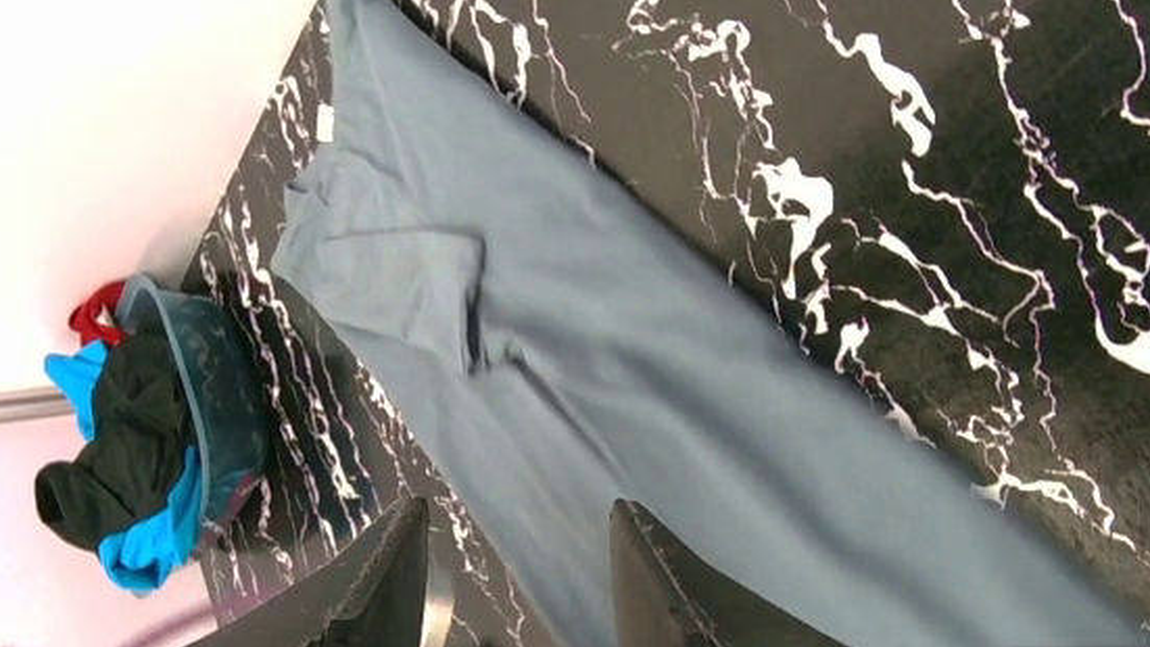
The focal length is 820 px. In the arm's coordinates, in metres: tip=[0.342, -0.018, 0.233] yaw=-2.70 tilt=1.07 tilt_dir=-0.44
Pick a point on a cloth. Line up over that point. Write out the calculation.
Cloth: pixel (570, 362)
Where the gripper would land: (983, 406)
Offset right in the image ≈ -0.209 m
Offset up in the image ≈ 0.006 m
Image right, in the arm's axes = (cos(yaw), sin(yaw)) = (cos(-2.70), sin(-2.70)) = (-0.904, -0.427)
Image up, in the arm's axes = (-sin(yaw), cos(yaw)) = (0.427, -0.904)
Move = offset right × image right + offset up × image up = -0.209 × (-0.904, -0.427) + 0.006 × (0.427, -0.904) = (0.191, 0.084) m
Target = tip + move = (0.342, -0.018) + (0.191, 0.084) = (0.533, 0.066) m
Distance to move = √(0.191² + 0.084²) = 0.209 m
Lined up already (within 0.02 m)? 0.209 ≥ 0.02, so no
